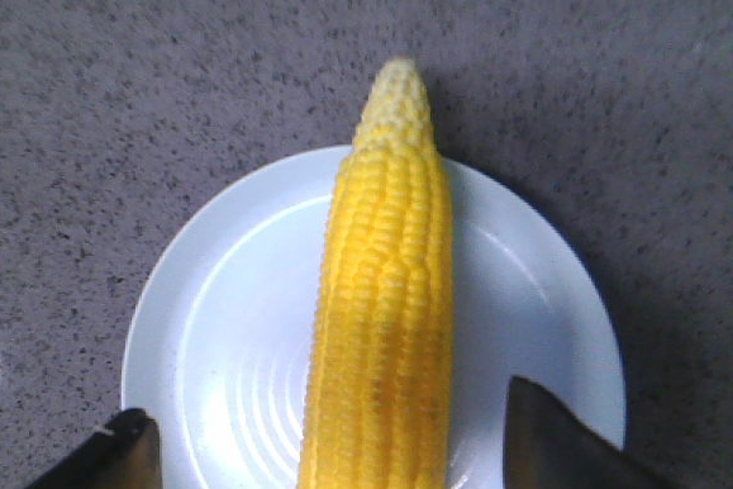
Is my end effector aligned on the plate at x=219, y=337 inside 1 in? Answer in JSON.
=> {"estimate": false}
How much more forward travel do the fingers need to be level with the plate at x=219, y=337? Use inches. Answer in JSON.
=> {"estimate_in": 5.3}
